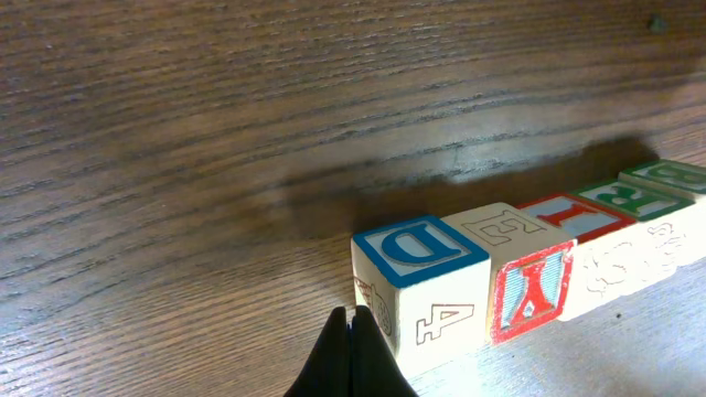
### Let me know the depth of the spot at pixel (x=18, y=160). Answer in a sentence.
The distance between the camera and the spot at pixel (x=18, y=160) comes out to 7.3 centimetres.

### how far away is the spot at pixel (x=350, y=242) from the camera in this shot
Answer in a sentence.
In this image, the depth of the spot at pixel (x=350, y=242) is roughly 11.1 centimetres.

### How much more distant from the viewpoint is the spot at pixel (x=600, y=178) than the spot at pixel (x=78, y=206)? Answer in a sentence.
The distance from the camera to the spot at pixel (x=600, y=178) exceeds that to the spot at pixel (x=78, y=206) by 6.7 centimetres.

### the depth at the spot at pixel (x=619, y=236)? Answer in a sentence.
The spot at pixel (x=619, y=236) is at a depth of 11.2 centimetres.

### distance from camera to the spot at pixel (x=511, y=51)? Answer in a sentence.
Measured from the camera, the spot at pixel (x=511, y=51) is 10.9 centimetres away.

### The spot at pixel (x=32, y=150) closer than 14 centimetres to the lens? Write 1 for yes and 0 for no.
1

